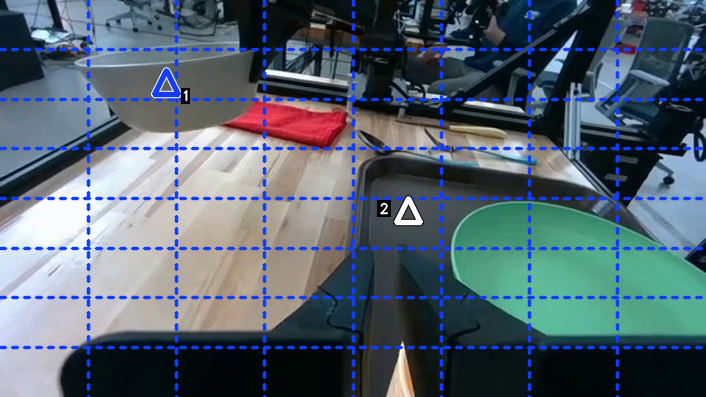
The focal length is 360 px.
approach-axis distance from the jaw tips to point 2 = 12.7 inches.
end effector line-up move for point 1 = Left 6.5 inches, then up 1.9 inches.
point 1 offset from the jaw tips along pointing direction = 8.1 inches.
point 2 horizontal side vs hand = Right.
